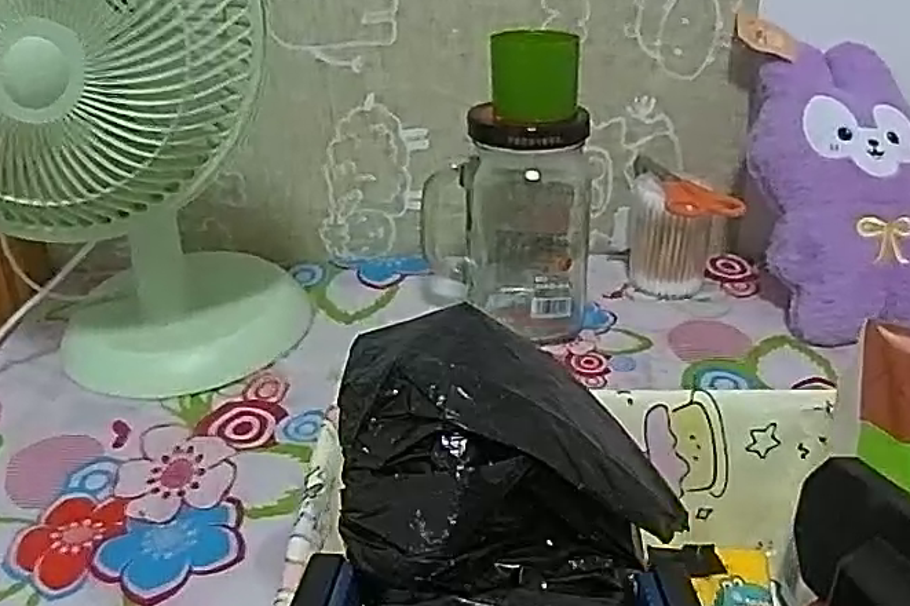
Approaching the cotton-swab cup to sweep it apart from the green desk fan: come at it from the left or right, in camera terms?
left
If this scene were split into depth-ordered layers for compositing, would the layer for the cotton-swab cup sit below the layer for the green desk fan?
yes
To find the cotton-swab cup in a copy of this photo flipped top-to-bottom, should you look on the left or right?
right
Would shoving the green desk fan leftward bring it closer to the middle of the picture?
no
